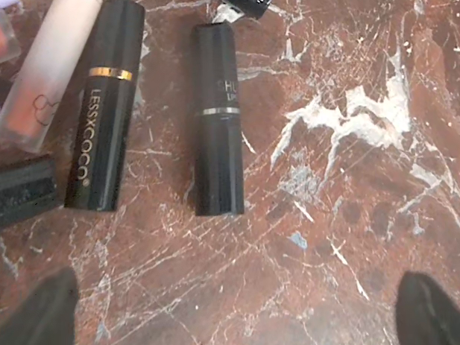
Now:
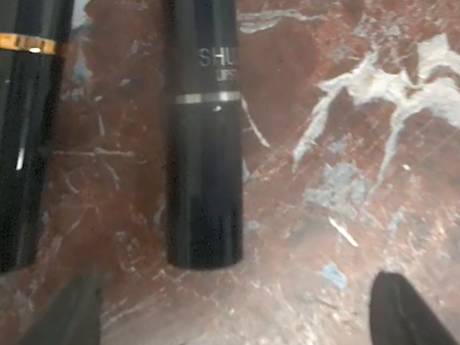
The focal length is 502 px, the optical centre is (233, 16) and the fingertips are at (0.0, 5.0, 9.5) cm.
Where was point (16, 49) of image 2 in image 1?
[111, 76]
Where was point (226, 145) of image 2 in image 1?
[233, 147]
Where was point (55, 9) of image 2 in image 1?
[132, 55]
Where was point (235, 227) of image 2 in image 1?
[238, 201]
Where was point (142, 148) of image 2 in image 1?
[176, 150]
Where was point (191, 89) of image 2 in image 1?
[213, 105]
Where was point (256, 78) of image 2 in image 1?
[246, 108]
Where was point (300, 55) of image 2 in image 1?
[272, 95]
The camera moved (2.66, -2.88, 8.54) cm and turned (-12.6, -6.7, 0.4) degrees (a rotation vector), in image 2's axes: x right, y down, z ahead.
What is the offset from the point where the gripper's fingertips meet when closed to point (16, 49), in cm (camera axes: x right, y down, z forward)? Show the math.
Match in image 1: (111, 76)
Lens distortion: small
Corrected for the turn = (111, 76) rotated by (12.6, 6.7, -0.4) degrees = (172, -34)
Parallax in x = 172 − 16 = 156 px
Pixels from centre = 172 − 233 = -61 px
Depth = (focal length × move right − pixels from centre × move ahead) / parallax = (502 × 2.66 − (-61) × 8.54) / 156 = (1335.32 − (-520.94)) / 156 = 1856.26 / 156 = 11.9 cm
Right of the camera = (x − centre x) × depth / focal length = (16 − 233) × 11.9 / 502 = -5.1 cm
Down from the camera = (y − centre y) × depth / focal length = (49 − 16) × 11.9 / 502 = 0.8 cm
Offset = (right, down, depth) − fingertips = (-5.1, 0.8, 11.9) − (0.0, 5.0, 9.5) = (-5.1, -4.2, 2.4) cm
Between the fingers? no
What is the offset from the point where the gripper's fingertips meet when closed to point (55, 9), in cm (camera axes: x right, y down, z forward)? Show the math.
Match in image 1: (132, 55)
Lens distortion: small
Corrected for the turn = (132, 55) rotated by (12.6, 6.7, -0.4) degrees = (192, -55)
Parallax in x = 192 − 55 = 137 px
Pixels from centre = 192 − 233 = -41 px
Depth = (focal length × move right − pixels from centre × move ahead) / parallax = (502 × 2.66 − (-41) × 8.54) / 137 = (1335.32 − (-350.14)) / 137 = 1685.46 / 137 = 12.3 cm
Right of the camera = (x − centre x) × depth / focal length = (55 − 233) × 12.3 / 502 = -4.4 cm
Down from the camera = (y − centre y) × depth / focal length = (9 − 16) × 12.3 / 502 = -0.2 cm
Offset = (right, down, depth) − fingertips = (-4.4, -0.2, 12.3) − (0.0, 5.0, 9.5) = (-4.4, -5.2, 2.8) cm
Between the fingers? no
